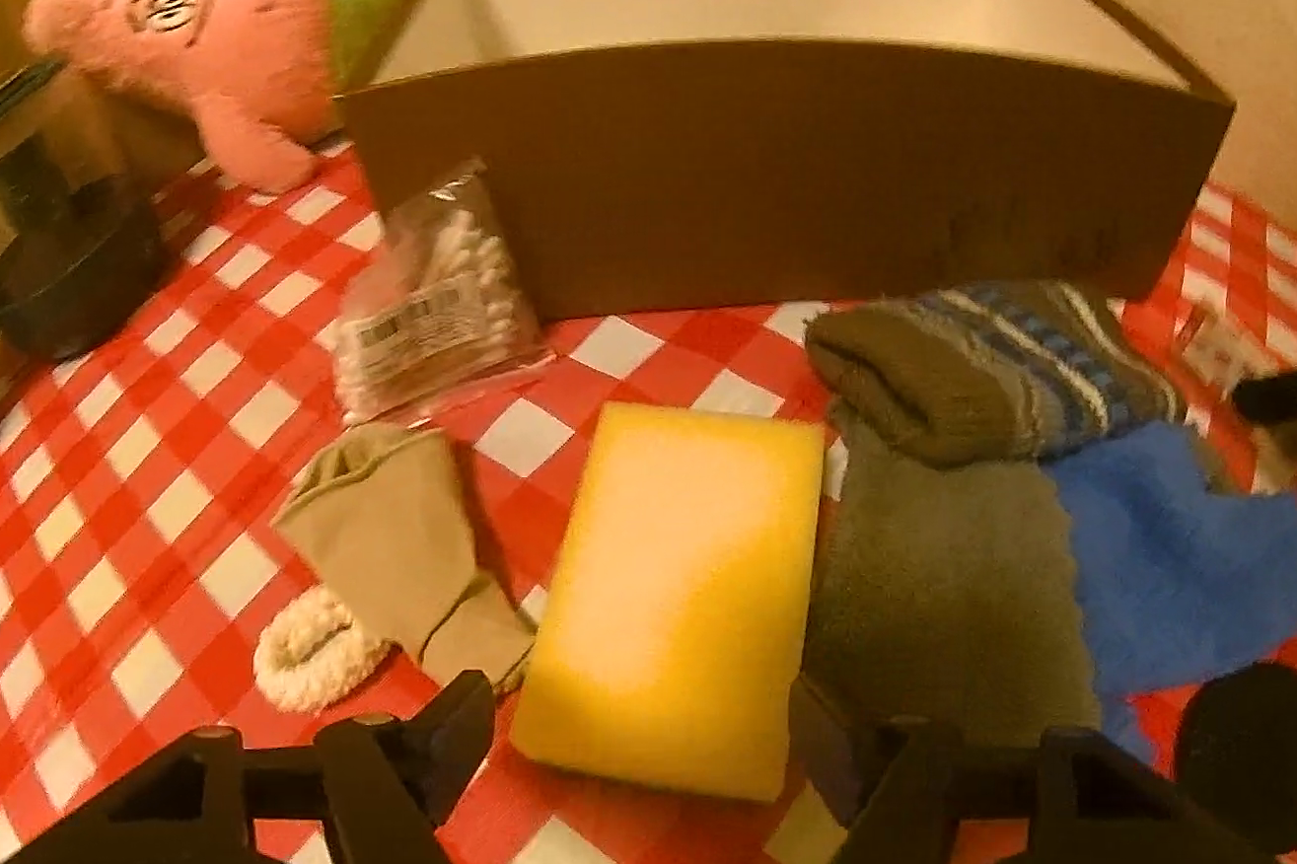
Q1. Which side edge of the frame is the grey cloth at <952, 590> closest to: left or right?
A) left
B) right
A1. B)

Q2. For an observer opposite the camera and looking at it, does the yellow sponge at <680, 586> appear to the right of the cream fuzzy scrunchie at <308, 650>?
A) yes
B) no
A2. B)

